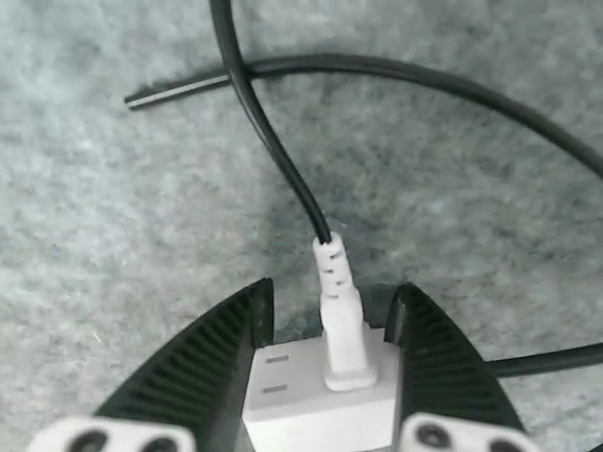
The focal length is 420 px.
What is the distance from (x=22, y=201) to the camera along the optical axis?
4.57 inches

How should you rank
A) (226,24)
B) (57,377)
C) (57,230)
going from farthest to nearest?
(57,377) → (57,230) → (226,24)

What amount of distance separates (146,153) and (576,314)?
130 mm

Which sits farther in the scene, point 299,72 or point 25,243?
point 25,243

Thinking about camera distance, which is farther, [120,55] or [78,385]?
[78,385]

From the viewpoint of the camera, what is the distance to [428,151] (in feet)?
0.34

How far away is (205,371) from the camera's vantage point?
91 mm

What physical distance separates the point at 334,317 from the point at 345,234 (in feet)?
0.08

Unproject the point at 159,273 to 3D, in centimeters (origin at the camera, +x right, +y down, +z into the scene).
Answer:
(-4.5, 1.4, 12.6)

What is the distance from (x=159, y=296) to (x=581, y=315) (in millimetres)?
127

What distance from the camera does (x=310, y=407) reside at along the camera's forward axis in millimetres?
106

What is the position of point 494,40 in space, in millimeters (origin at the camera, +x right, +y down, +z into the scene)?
(39, -40, 92)

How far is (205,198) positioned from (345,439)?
2.82 inches

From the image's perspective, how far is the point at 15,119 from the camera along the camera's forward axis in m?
0.10

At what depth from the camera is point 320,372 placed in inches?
4.50

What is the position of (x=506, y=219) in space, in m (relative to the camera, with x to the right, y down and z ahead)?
(0.052, -0.002, 0.112)

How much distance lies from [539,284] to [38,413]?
0.18 m

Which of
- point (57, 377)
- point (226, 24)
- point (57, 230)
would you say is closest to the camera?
point (226, 24)

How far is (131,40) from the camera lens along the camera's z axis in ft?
0.31

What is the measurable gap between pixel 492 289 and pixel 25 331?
14.8cm

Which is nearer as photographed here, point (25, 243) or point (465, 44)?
point (465, 44)

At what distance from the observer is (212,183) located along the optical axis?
11.1cm

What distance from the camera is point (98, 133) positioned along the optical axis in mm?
106
